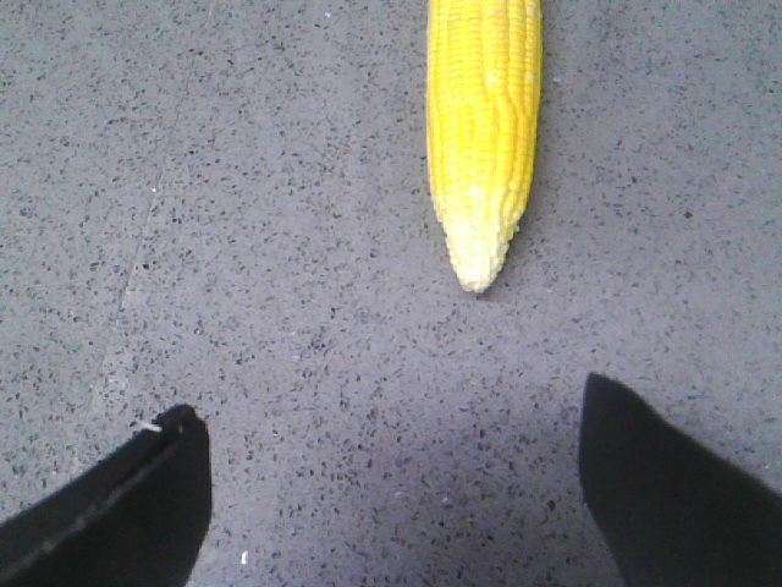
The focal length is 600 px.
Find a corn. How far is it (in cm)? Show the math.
Pixel: (484, 51)
Edge pixels: (428, 144), (534, 146)
Size in the image = sqrt((534 - 428)**2 + (146 - 144)**2) = 106 px
True size ~ 4.3 cm
Distance from the camera = focal length * true size / size in the image = 600 * 4.3 / 106 = 24.3 cm
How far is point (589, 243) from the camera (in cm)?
25.9
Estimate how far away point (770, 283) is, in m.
0.249
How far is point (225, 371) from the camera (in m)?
0.237
